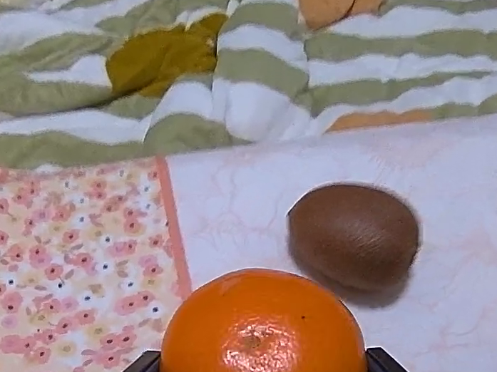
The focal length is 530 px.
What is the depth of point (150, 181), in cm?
28.6
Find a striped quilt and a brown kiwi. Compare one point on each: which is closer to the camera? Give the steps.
Striped quilt: pixel (50, 48), depth ~ 67.1 cm
Brown kiwi: pixel (356, 234), depth ~ 23.0 cm
Depths: 23.0 < 67.1
Closer to the camera: brown kiwi
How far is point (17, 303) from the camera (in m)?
0.229
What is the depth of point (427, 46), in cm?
79.1
